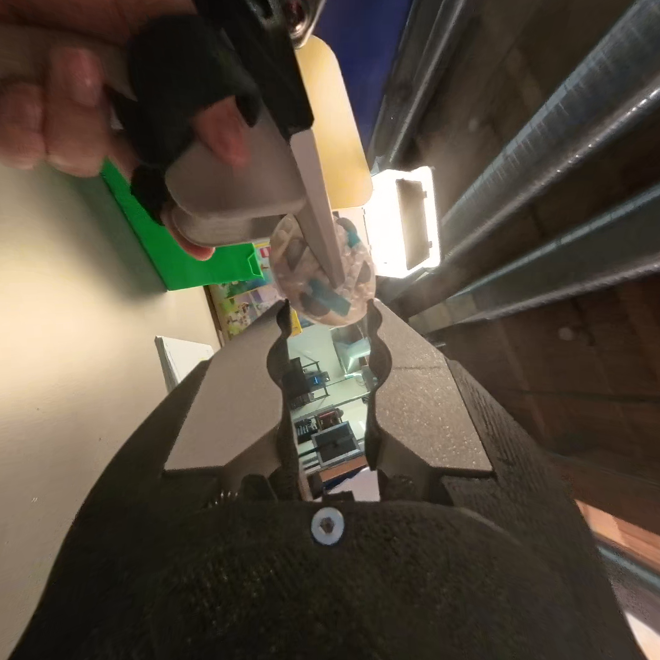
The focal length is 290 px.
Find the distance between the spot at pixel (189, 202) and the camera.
Roughly 9.9 cm.
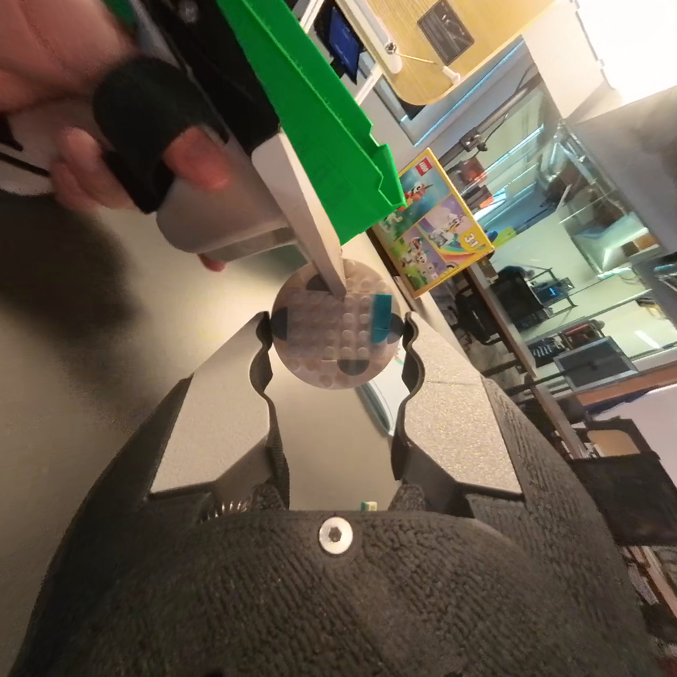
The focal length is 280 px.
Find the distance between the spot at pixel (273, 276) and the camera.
Roughly 23.7 cm.
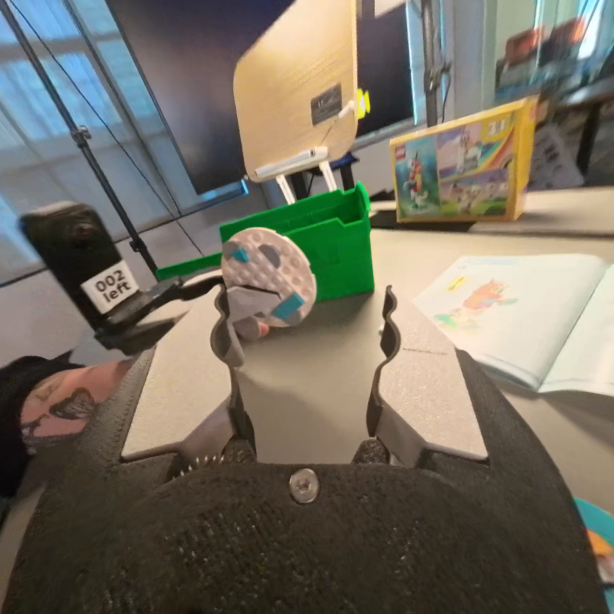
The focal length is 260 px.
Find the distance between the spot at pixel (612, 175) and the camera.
Roughly 200.8 cm.
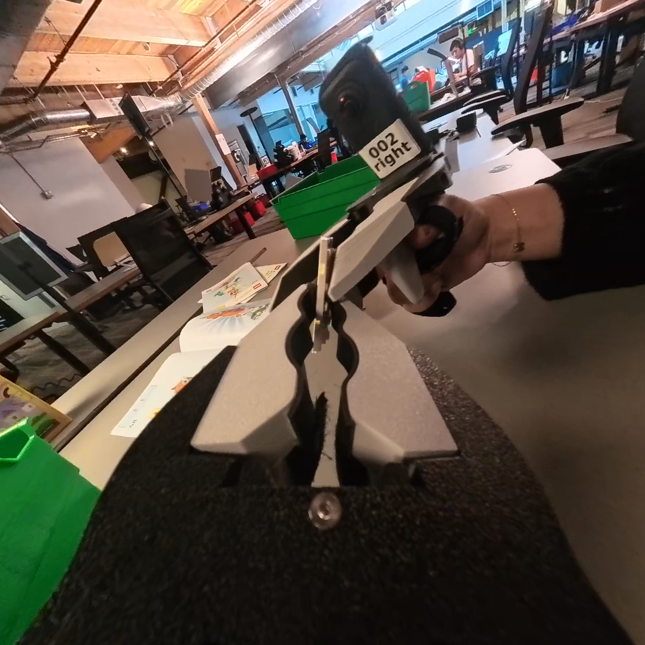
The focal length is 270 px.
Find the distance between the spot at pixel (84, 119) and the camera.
Roughly 455.5 cm.
